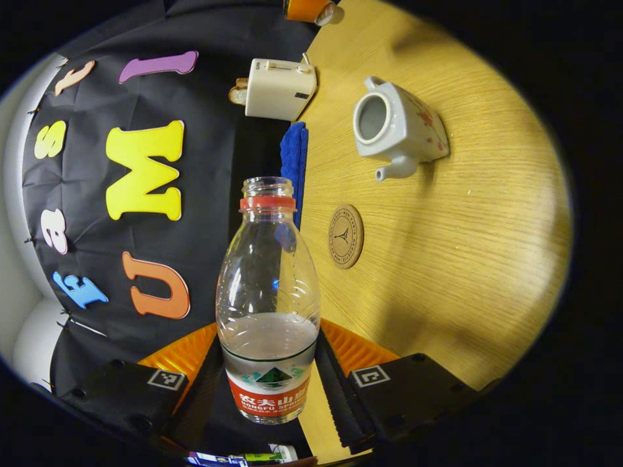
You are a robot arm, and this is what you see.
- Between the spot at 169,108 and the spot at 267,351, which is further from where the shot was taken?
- the spot at 169,108
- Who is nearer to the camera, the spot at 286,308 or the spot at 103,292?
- the spot at 286,308
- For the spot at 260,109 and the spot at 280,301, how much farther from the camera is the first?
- 35.3 cm
